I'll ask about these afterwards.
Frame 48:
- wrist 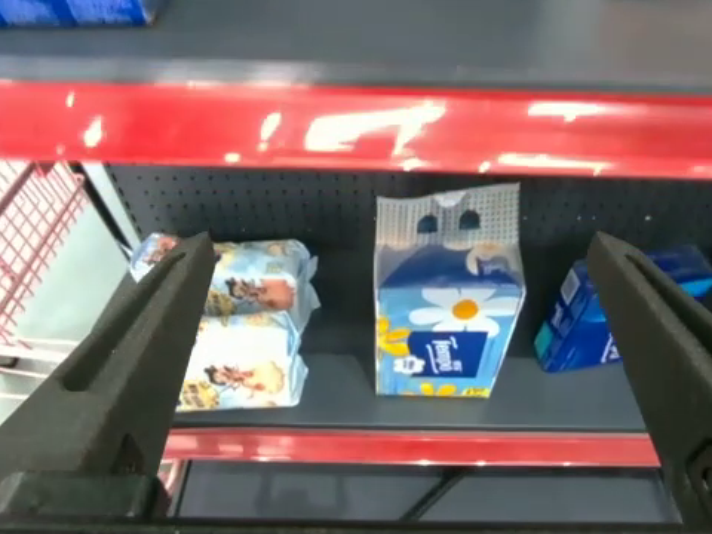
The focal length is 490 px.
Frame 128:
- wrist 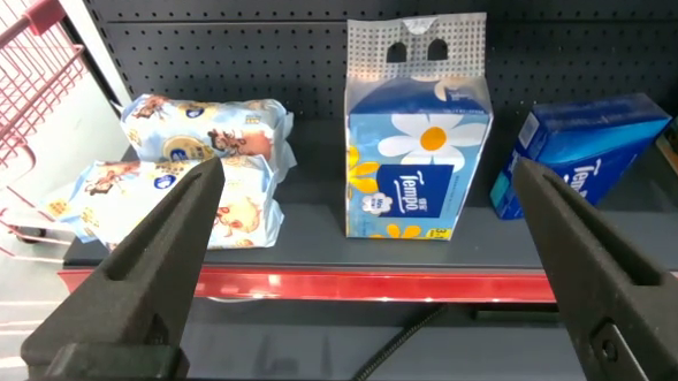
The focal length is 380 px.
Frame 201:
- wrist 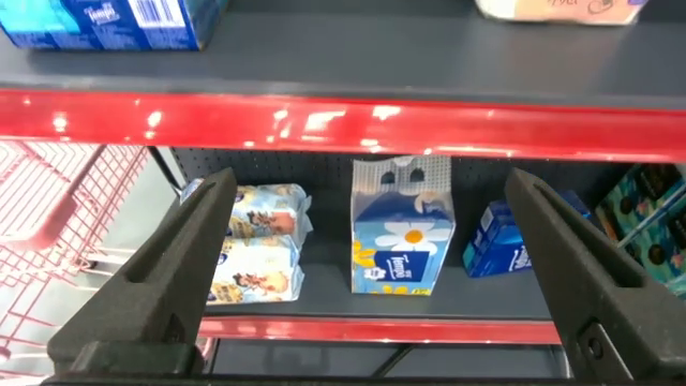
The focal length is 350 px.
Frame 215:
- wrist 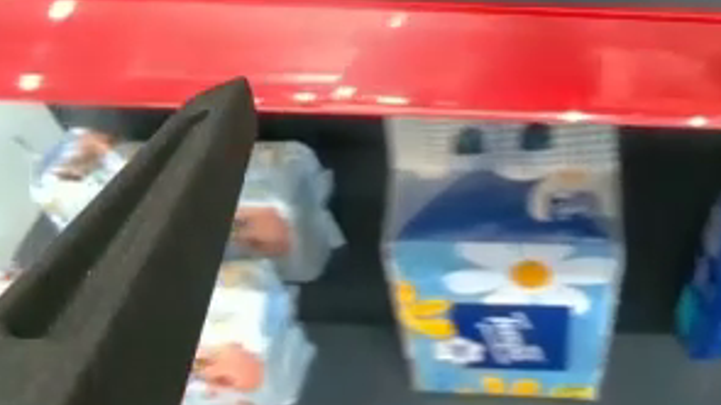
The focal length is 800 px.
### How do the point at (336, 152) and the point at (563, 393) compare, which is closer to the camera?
The point at (563, 393).

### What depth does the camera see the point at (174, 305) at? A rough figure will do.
4 inches.

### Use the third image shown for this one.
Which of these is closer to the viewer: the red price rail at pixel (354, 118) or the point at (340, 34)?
The red price rail at pixel (354, 118).

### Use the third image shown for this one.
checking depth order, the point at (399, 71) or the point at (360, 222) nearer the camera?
The point at (399, 71).

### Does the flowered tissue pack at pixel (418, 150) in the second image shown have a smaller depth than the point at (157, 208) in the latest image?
No.

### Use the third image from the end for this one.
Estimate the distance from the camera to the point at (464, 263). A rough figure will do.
19 inches.

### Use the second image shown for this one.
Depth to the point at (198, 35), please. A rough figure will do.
21 inches.

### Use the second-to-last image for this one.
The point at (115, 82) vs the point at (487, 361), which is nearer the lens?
The point at (115, 82).

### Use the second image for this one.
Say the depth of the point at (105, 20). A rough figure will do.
21 inches.

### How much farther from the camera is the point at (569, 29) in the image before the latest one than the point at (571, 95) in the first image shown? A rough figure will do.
4 inches.

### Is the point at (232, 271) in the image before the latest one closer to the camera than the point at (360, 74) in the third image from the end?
No.

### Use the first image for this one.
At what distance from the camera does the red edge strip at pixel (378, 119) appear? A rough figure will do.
9 inches.

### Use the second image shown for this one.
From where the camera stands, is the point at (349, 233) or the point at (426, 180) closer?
The point at (426, 180).

